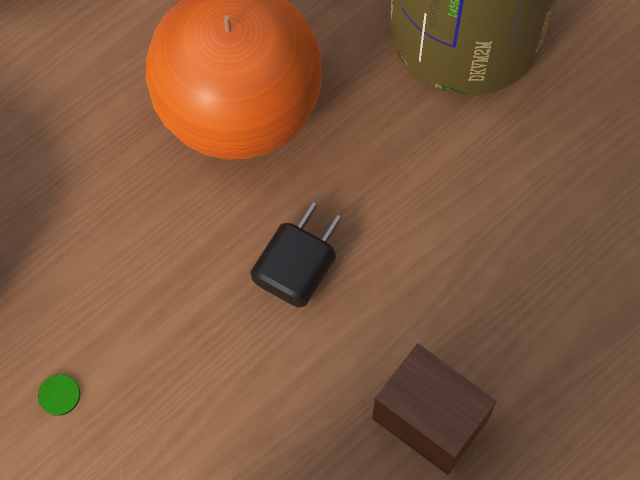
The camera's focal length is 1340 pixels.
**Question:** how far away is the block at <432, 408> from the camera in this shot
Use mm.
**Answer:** 550

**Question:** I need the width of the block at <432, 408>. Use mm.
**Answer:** 42

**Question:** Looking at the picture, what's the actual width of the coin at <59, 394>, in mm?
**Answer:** 18

